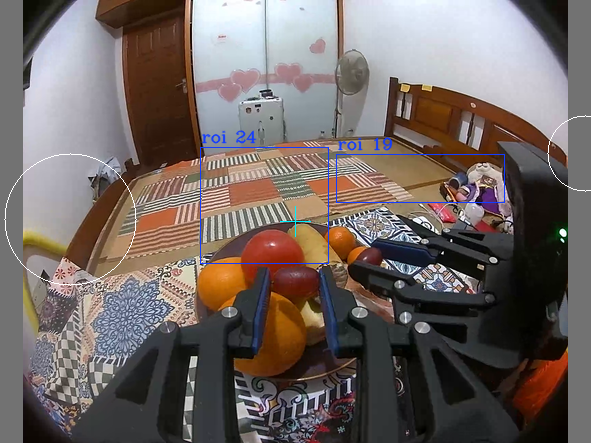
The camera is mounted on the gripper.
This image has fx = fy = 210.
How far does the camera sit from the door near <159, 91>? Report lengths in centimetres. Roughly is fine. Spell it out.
one hundred seventy centimetres
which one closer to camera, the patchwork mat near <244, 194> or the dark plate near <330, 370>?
the dark plate
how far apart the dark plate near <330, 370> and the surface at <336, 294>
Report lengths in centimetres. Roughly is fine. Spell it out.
nine centimetres
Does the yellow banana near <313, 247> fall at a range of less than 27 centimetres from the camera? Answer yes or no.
yes
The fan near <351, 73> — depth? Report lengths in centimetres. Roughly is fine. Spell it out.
one hundred thirty-six centimetres
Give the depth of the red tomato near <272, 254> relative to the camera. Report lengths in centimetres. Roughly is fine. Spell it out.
fourteen centimetres
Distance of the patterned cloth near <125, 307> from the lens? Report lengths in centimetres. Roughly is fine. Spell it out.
eighteen centimetres
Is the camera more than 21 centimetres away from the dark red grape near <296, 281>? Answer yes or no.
no
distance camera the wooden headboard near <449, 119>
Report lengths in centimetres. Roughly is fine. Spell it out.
ninety-three centimetres
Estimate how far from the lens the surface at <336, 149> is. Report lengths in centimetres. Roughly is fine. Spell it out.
one hundred eighteen centimetres
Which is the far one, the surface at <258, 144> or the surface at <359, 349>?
the surface at <258, 144>
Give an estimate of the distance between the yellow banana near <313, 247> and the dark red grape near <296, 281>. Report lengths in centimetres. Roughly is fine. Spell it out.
seven centimetres
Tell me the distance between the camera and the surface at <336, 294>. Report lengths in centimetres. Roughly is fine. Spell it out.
nine centimetres
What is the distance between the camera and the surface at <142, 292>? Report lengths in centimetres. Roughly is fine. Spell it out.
twenty-one centimetres
